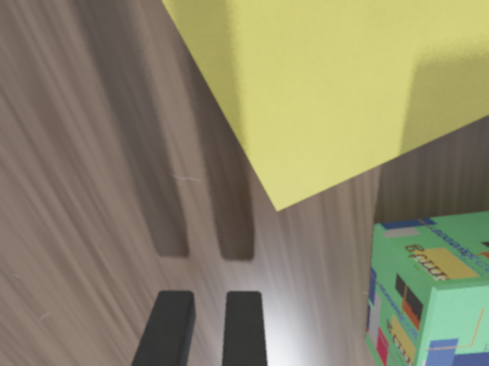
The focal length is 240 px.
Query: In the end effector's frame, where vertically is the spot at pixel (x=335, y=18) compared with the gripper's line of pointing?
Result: Offset is 8.9 centimeters up.
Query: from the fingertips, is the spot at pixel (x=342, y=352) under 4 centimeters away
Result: No
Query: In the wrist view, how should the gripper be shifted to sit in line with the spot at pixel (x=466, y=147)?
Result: Adjust 8.3 centimeters to the right and 5.7 centimeters up.
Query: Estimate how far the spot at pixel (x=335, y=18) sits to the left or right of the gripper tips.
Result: Approximately 3.4 centimeters to the right.
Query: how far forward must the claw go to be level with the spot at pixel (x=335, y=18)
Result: The spot at pixel (x=335, y=18): 0.6 centimeters.
